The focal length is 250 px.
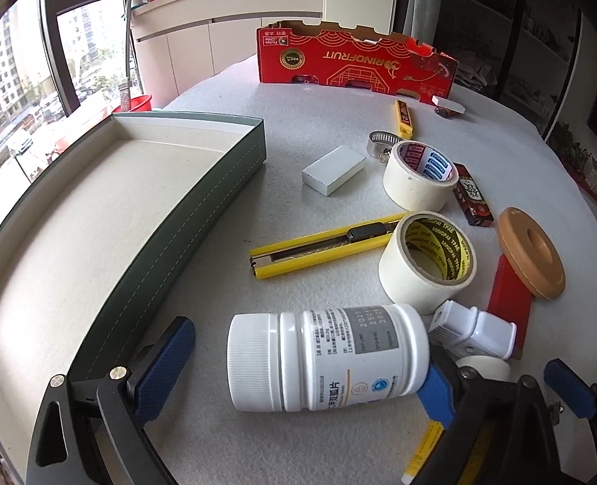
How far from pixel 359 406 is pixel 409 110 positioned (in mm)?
331

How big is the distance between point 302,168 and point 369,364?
149 millimetres

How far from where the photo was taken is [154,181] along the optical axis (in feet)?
0.559

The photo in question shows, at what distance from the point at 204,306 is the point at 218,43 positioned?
1.338 meters

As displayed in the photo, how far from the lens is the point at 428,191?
14.4cm

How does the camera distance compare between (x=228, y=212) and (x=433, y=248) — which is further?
(x=228, y=212)

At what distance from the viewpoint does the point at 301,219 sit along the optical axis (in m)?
0.154

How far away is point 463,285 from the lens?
0.314ft

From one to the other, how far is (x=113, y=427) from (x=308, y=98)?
0.333 metres

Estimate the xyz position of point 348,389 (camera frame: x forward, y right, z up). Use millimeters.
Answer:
(72, 17, -49)

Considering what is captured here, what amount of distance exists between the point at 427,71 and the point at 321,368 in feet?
1.271

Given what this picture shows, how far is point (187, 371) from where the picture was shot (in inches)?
3.85

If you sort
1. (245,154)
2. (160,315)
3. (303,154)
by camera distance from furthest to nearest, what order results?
(303,154)
(245,154)
(160,315)

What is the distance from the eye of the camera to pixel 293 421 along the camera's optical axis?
88 mm

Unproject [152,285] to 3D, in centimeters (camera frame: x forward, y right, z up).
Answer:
(10.7, -7.2, -2.1)

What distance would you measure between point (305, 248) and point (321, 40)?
298 millimetres

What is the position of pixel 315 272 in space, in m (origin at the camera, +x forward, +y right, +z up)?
(0.132, 0.009, -0.016)

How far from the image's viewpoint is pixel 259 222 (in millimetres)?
152

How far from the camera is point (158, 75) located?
3.566 feet

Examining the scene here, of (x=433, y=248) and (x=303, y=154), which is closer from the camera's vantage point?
(x=433, y=248)

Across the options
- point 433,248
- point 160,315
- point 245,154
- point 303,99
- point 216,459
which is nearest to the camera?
point 216,459

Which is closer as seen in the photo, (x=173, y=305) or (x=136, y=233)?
(x=173, y=305)

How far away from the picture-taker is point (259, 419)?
88 millimetres
